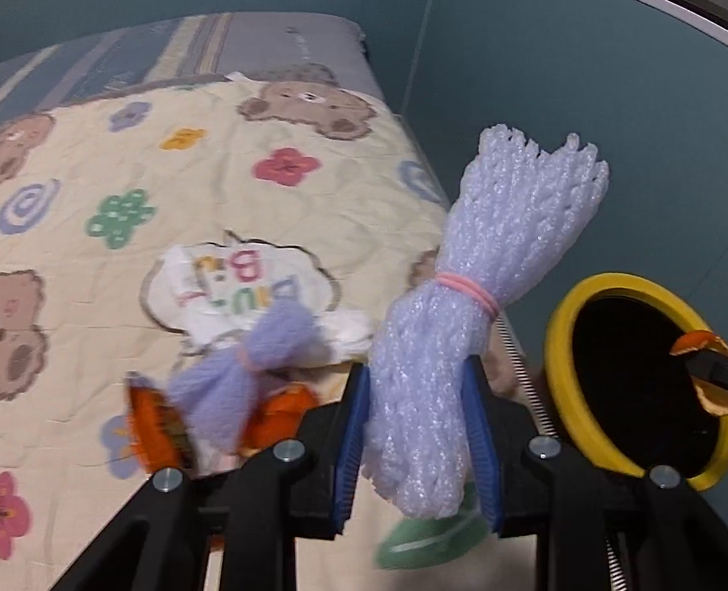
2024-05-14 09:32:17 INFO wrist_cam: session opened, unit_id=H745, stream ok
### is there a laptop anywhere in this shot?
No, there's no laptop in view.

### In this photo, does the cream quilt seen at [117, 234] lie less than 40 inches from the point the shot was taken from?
Yes.

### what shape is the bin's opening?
It's round, and looks oval from this angle.

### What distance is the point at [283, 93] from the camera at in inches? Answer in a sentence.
The camera is separated from the point at [283, 93] by 24.0 inches.

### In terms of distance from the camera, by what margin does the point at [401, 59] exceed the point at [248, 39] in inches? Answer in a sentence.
The point at [401, 59] is farther from the camera than the point at [248, 39] by 21.7 inches.

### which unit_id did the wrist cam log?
unit_id H745

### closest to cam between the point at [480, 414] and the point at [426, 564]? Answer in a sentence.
For the point at [480, 414] versus the point at [426, 564], closer to the camera is the point at [480, 414].

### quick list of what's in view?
A cream quilt with bears and flowers, a striped pillow, two bundles of pale purple foam netting, orange peel pieces, some crumpled white stuff, a black bin with a yellow rim, a blue-green wall and the black gripper parts.

